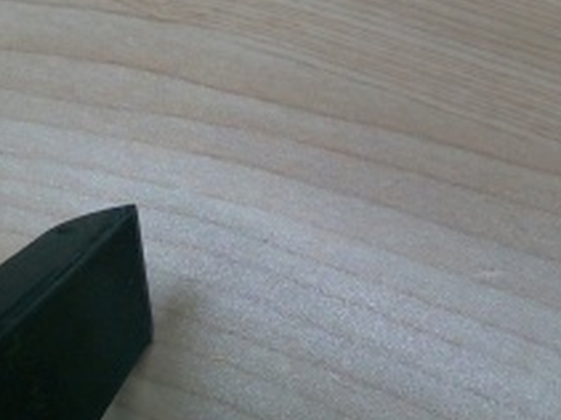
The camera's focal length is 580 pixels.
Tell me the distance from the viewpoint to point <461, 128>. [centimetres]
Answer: It's roughly 11.0 cm from the lens.
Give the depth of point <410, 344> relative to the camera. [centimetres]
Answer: The camera is 9.5 cm from point <410, 344>.
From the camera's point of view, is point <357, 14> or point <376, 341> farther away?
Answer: Point <357, 14>.
